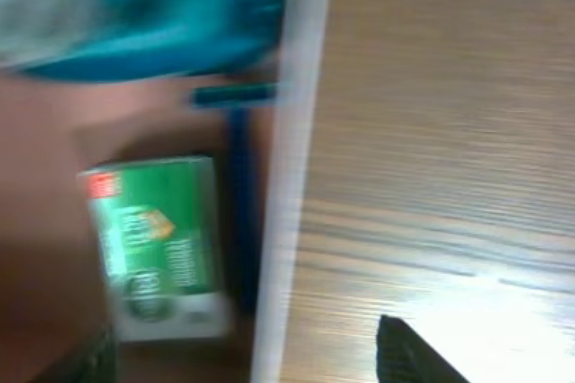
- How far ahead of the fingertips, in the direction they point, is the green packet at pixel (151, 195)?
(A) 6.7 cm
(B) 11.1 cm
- (B)
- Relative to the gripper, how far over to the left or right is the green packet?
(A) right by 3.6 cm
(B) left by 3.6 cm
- (B)
